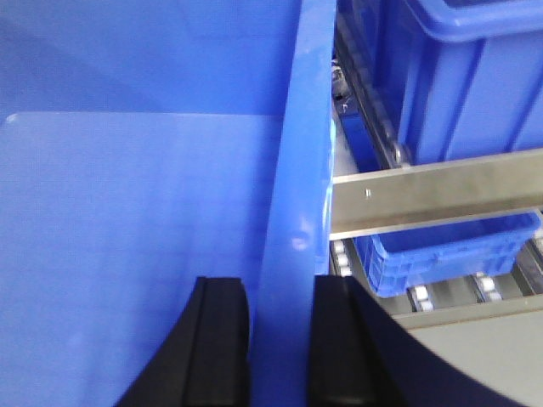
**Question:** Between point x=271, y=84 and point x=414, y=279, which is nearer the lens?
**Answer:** point x=271, y=84

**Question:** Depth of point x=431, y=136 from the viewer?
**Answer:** approximately 400 millimetres

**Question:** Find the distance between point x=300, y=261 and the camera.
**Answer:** approximately 120 millimetres

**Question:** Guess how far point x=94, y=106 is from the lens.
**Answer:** approximately 371 millimetres

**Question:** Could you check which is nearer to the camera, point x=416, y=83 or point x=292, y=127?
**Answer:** point x=292, y=127

